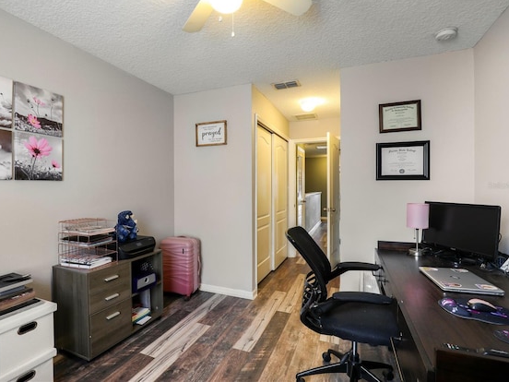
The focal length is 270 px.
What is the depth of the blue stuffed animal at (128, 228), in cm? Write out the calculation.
Endpoints: (126, 210), (126, 242)
Physical span ≈ 28.3 cm
Span in pixels = 242 - 210 = 32 px
Depth = focal length × physical span / span in pixels = 270 × 28.3 / 32 = 238.8 cm
